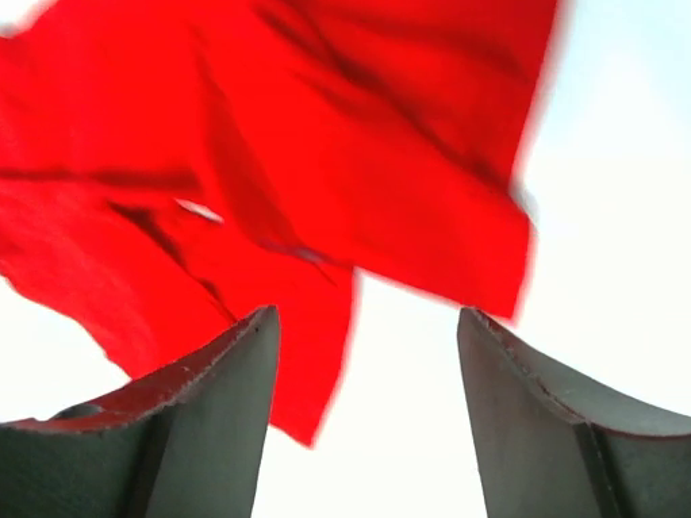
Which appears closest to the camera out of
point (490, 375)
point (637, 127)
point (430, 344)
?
point (490, 375)

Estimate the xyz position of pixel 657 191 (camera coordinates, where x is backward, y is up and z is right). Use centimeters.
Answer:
(-23.0, 3.0, 14.0)

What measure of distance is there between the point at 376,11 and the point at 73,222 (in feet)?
0.90

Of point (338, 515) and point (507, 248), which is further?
point (338, 515)

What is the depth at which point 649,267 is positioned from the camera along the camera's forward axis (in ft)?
0.80

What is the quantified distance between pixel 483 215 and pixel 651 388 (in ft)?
0.41

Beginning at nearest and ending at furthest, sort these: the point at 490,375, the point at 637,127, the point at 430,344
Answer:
1. the point at 490,375
2. the point at 637,127
3. the point at 430,344

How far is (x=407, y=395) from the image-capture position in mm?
338

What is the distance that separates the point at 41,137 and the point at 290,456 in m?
0.30

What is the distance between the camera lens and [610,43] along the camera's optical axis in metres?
0.22

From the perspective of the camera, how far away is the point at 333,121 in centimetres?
28.4

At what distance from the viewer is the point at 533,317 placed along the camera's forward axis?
0.28 m

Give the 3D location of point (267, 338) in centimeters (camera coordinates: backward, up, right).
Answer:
(-13.4, -2.0, -2.0)

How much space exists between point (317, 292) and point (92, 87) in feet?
0.66

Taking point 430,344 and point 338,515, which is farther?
point 338,515

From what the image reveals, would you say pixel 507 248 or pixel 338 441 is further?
pixel 338 441

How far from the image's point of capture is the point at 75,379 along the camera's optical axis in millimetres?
507

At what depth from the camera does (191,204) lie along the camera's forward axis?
0.36 metres

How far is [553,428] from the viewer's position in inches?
2.79

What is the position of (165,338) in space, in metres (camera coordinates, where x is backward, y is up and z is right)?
(-0.406, -0.060, -0.136)

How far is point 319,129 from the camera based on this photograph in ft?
0.95

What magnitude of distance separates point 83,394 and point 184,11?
375 millimetres

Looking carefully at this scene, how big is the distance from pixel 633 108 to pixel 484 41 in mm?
72
